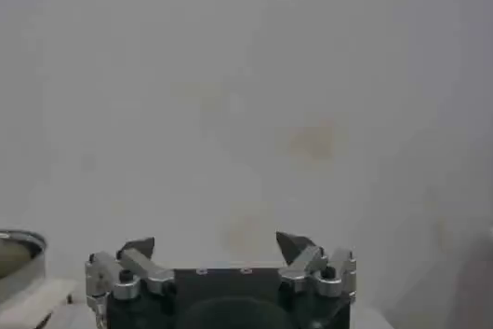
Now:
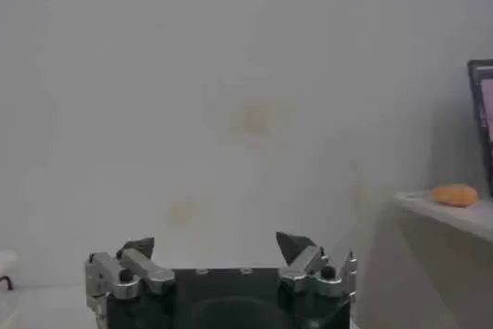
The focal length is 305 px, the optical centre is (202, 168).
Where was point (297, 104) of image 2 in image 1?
[364, 126]
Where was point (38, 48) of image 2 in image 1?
[101, 75]
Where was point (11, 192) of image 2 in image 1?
[73, 211]
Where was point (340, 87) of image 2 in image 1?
[416, 106]
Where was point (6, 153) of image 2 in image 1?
[69, 173]
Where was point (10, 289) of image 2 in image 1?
[69, 302]
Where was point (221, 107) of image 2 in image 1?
[280, 130]
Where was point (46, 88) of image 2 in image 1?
[108, 112]
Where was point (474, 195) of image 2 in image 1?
out of view
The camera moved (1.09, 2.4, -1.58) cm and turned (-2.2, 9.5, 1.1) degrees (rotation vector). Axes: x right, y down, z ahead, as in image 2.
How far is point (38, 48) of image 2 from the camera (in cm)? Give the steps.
Same point in image 1: (101, 75)
Lens distortion: small
With the camera's turn undone = (101, 75) rotated by (2.2, -9.5, -1.1) degrees = (37, 57)
Disparity in y = 57 - 48 = 9 px, too small to triangulate
Depth ≈ 56.0 cm
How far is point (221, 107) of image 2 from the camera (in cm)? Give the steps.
Same point in image 1: (280, 130)
Lens distortion: small
With the camera's turn undone = (280, 130) rotated by (2.2, -9.5, -1.1) degrees = (227, 118)
Disparity in y = 118 - 107 = 11 px
Pixels from centre = 118 - 168 = -50 px
Depth = (focal length · move down - pixels from centre · move ahead) / disparity = (305 · 2.4 - (-50) · (-1.58)) / 11 = (732 - 79) / 11 = 653 / 11 = 59.4 cm
